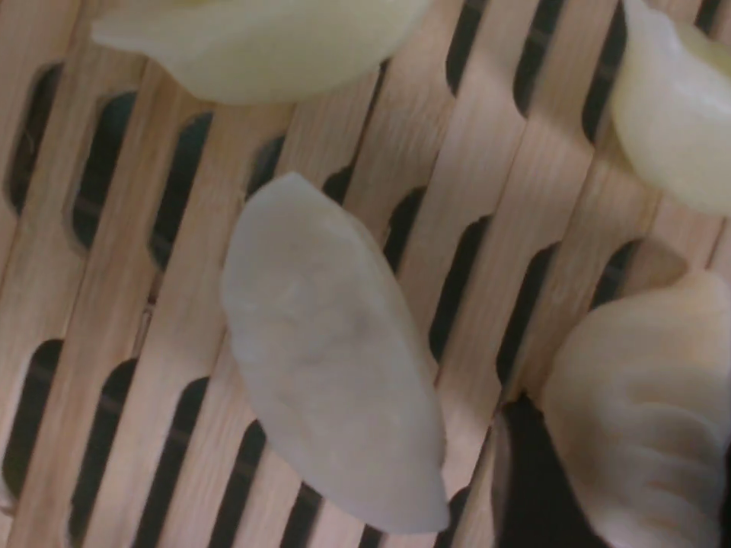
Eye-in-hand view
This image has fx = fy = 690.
**Question:** Range to the spot at x=604, y=181?
**Answer:** 12.8cm

**Question:** How far is the spot at x=170, y=275 from me, looking through this camera?
**Answer:** 12.9cm

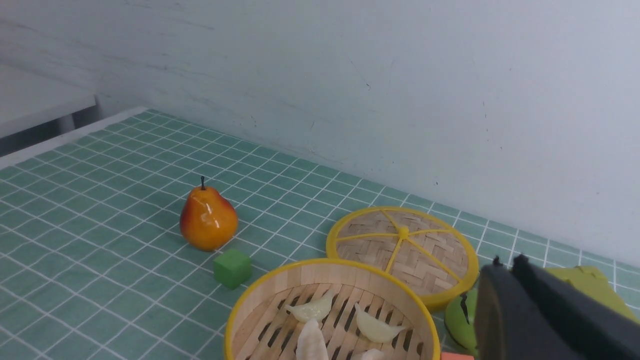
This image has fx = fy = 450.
**Question:** Range to the spot at x=46, y=262?
**Answer:** 65.0cm

**Question:** How far is the spot at x=24, y=222 from me, looking through this camera?
**Answer:** 73.2cm

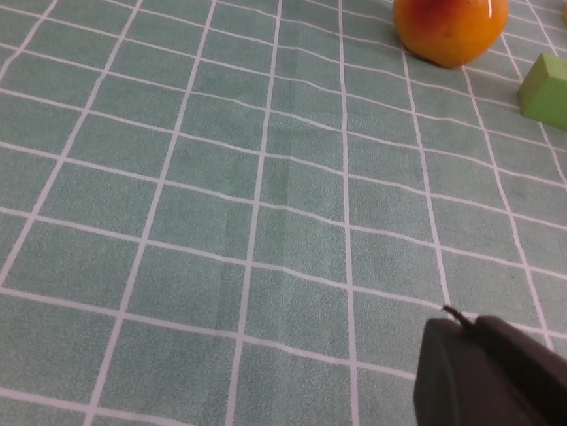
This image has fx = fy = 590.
**Question:** Range to the spot at x=560, y=331?
**Answer:** 30.1cm

**Question:** How far is the spot at x=92, y=60 from me, looking through this camera?
**Answer:** 35.2cm

